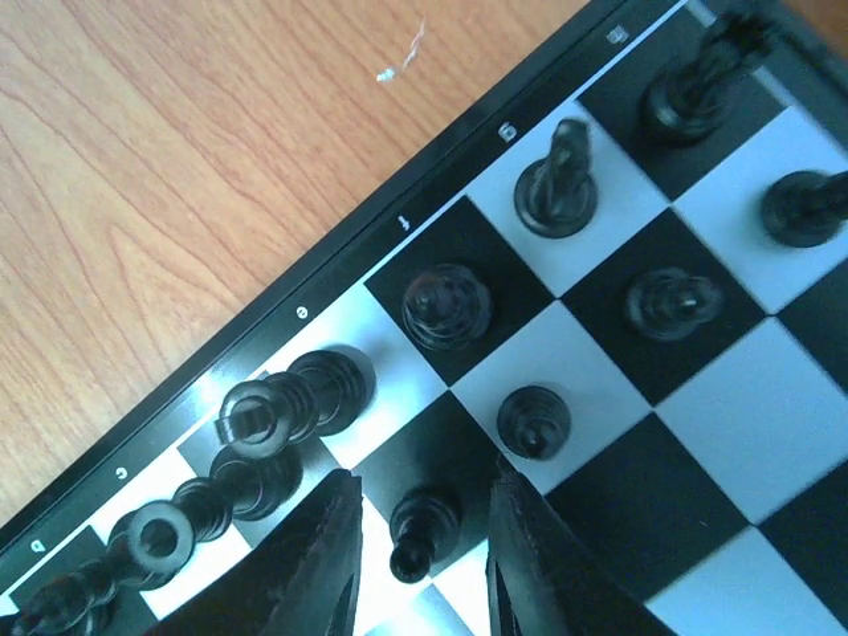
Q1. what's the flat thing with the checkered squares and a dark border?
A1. a chessboard

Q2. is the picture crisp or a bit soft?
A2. a bit soft and grainy

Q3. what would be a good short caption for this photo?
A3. gripper over black chess pieces

